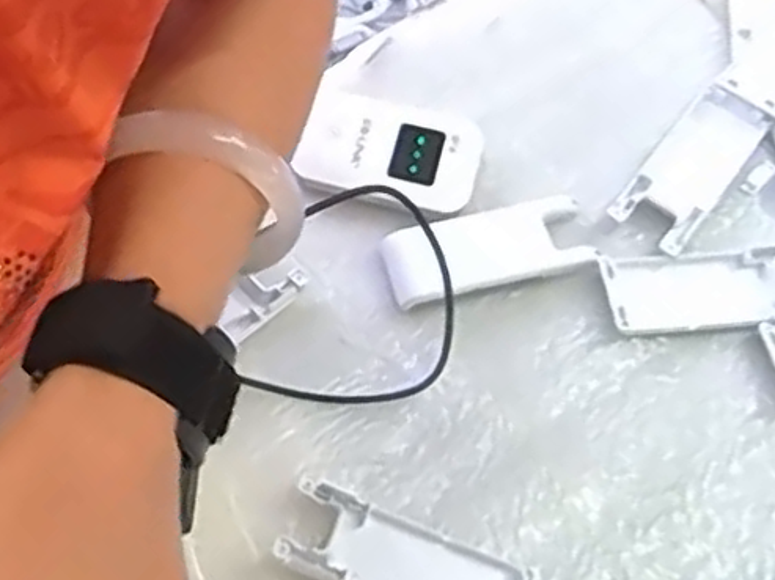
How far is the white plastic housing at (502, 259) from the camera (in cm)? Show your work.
Edges: (393, 298), (596, 248)
Real size ≈ 10.6 cm
Apparent size = √((596 - 393)² + (298 - 248)²) = 209 px
Focal length ≈ 930 px
Depth = focal length · real size / apparent size = 930 · 10.6 / 209 = 47.2 cm
